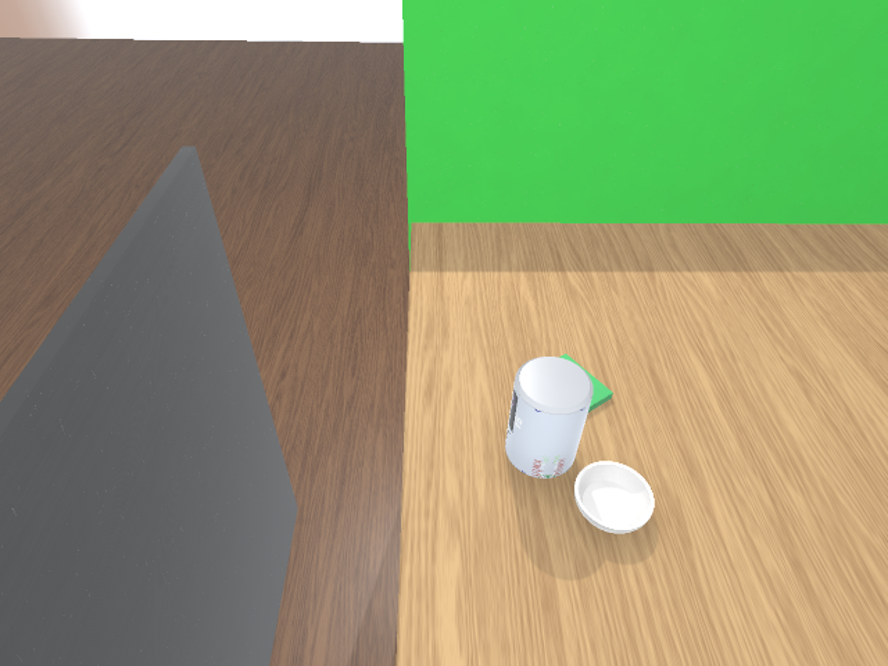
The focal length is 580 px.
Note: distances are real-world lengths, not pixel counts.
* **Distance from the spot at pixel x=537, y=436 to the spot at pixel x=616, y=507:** 0.11 m
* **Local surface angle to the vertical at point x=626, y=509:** 90 degrees
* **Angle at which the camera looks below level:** 42 degrees
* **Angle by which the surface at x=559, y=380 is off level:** 0 degrees
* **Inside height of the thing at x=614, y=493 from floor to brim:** 0.02 m
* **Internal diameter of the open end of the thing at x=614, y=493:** 0.07 m
